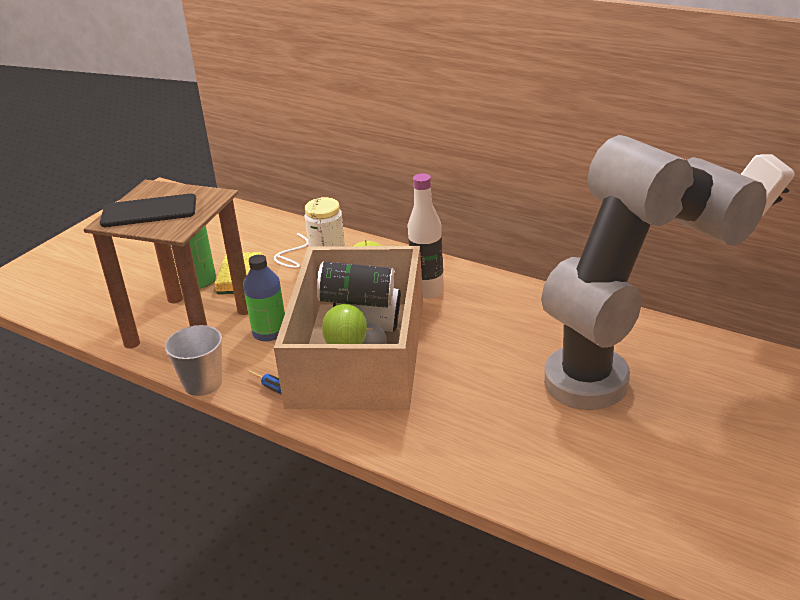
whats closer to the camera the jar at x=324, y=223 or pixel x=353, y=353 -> Pixel x=353, y=353
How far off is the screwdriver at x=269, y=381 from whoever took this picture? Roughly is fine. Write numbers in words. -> One hundred fifty-one centimetres
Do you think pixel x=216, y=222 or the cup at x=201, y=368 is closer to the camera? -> The cup at x=201, y=368
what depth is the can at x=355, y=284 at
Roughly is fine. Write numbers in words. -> One hundred fifty-one centimetres
